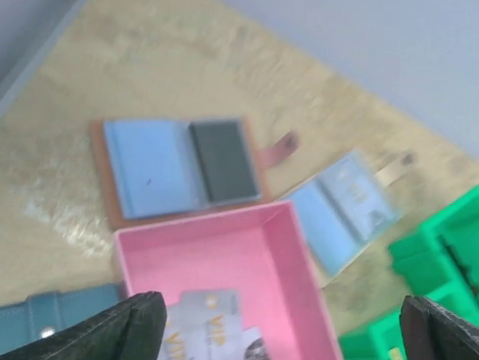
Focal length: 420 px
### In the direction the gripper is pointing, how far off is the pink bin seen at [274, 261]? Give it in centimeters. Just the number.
18.0

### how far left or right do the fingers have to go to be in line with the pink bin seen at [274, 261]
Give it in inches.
0.8 left

